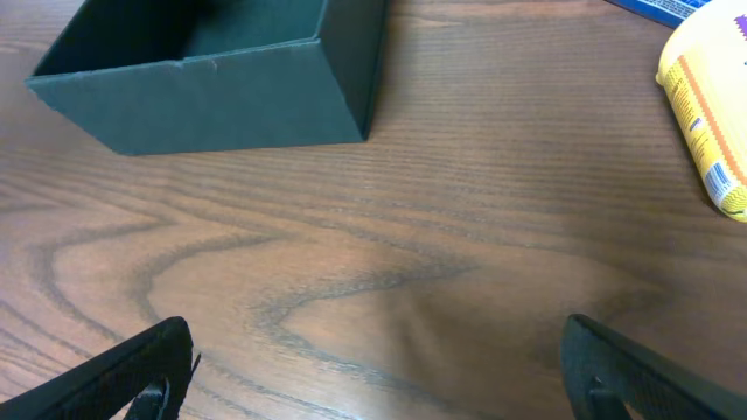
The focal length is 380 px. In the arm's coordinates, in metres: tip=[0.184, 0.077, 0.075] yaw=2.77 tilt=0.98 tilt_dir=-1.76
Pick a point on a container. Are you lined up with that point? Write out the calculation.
Container: at (702, 76)
Going straight down, the gripper lands at: (420, 382)
Gap right in the image ≈ 0.136 m
Gap up in the image ≈ 0.114 m
Image right, in the arm's axes = (cos(yaw), sin(yaw)) = (cos(2.77), sin(2.77)) = (-0.932, 0.363)
Image up, in the arm's axes = (-sin(yaw), cos(yaw)) = (-0.363, -0.932)
Move = gap right * image right + gap up * image up = 0.136 * (-0.932, 0.363) + 0.114 * (-0.363, -0.932) = (-0.168, -0.057) m
New position = tip + move = (0.184, 0.077) + (-0.168, -0.057) = (0.016, 0.020) m
Length of the move = sqrt((-0.168)^2 + (-0.057)^2) = 0.177 m
Lined up (within 0.02 m)? 0.177 >= 0.02, so no
